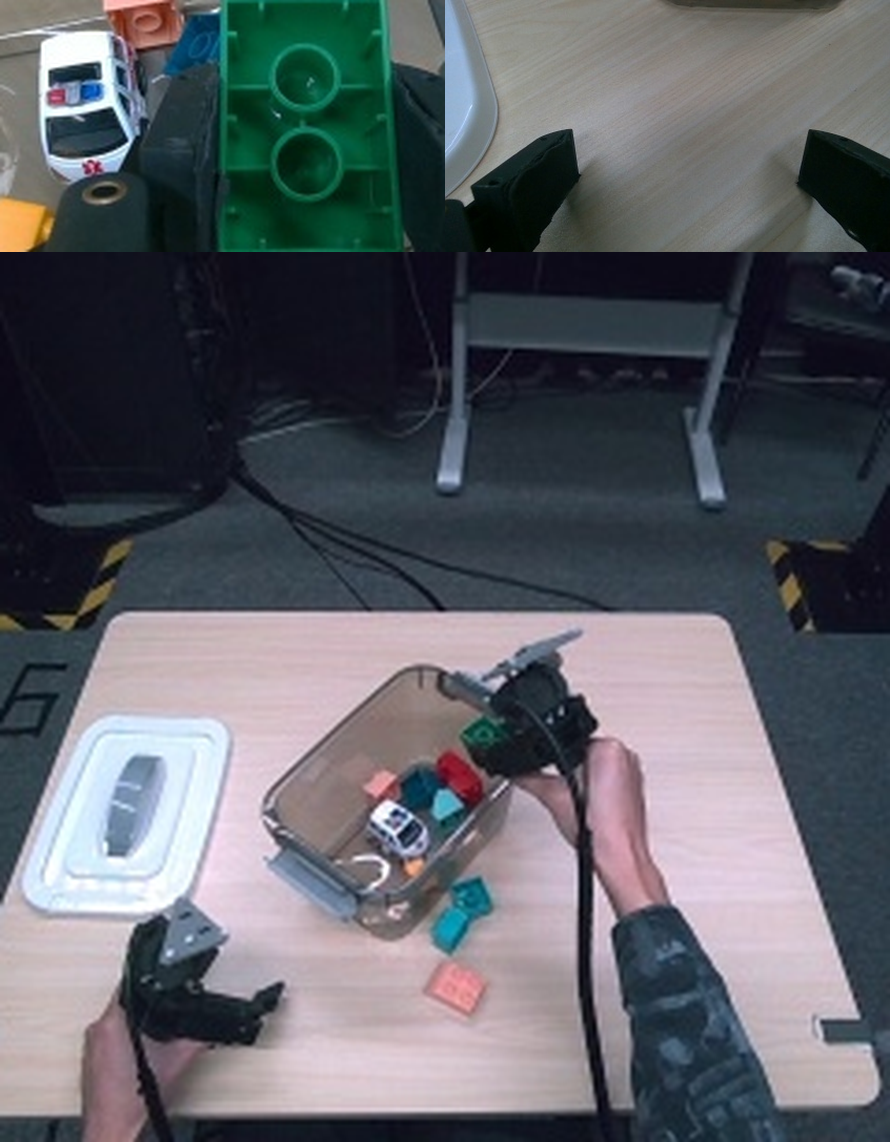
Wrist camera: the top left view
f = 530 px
The scene depth at the spot at pixel (175, 15) is 0.239 m.
In camera coordinates, the spot at pixel (305, 175) has a depth of 0.090 m.
The image puts the spot at pixel (120, 51) at a depth of 0.226 m.
In terms of distance to the camera, between the spot at pixel (395, 226) and the spot at pixel (98, 168) the larger belongs to the spot at pixel (98, 168).
Between the spot at pixel (81, 92) and the spot at pixel (308, 141), the nearer to the camera turns out to be the spot at pixel (308, 141).
A straight line from the spot at pixel (175, 15) to the spot at pixel (305, 175) would be 0.165 m long.
